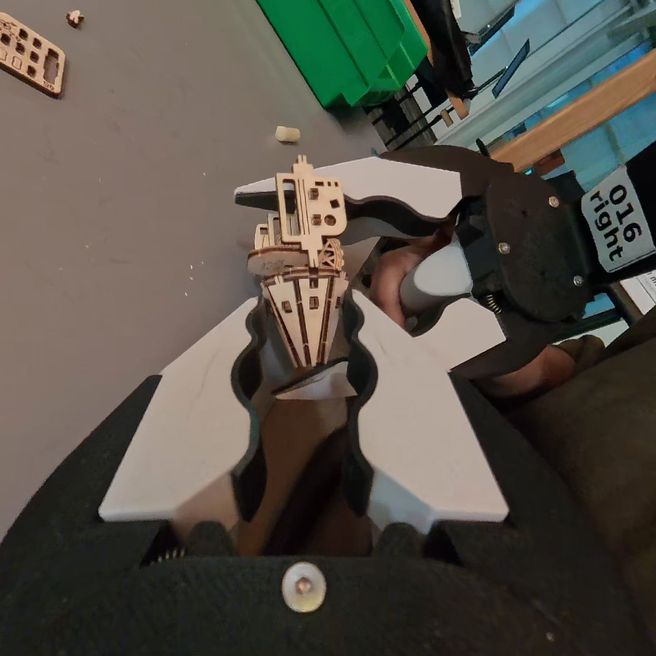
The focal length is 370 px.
closer to camera: the surface at (162, 222) or the pale wooden sub-assembly near (300, 276)?
pale wooden sub-assembly near (300, 276)

Which lies at the greater depth: the grey table near (60, 227) or the surface at (444, 93)?
surface at (444, 93)

Where along the depth axis is the surface at (648, 5), counting from the camera, in centimetres? Just the number.
397.4

Checking: how far is the surface at (595, 359) from my camera right now, in centimetres? Just the number.
32.8

Find the distance between the surface at (374, 438) and the camera. Report lengths in centimetres. Just the number.
7.7

20 centimeters — is the surface at (354, 147) closer than that to the camera? Reply YES or NO.
NO

Depth estimate for the surface at (476, 220), please. Report lengths in centimetres. Just the number.
17.4

